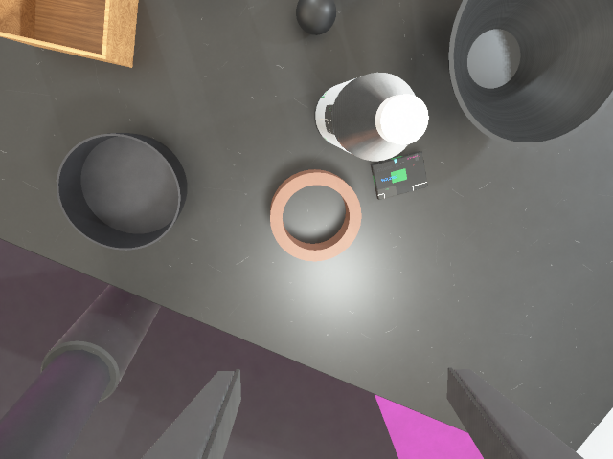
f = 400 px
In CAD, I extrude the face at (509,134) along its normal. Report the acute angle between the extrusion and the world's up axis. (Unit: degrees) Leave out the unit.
64
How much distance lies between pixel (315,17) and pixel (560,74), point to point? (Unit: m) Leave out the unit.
0.259
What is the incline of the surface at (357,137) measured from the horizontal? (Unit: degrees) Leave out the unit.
65
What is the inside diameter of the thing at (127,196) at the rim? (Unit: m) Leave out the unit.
0.113
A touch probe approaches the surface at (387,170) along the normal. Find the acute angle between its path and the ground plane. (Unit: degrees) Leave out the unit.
90
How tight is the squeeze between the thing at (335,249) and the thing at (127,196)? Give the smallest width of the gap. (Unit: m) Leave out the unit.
0.092
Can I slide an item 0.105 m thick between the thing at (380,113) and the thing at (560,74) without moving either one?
no
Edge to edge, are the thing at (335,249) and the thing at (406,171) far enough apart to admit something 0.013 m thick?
yes
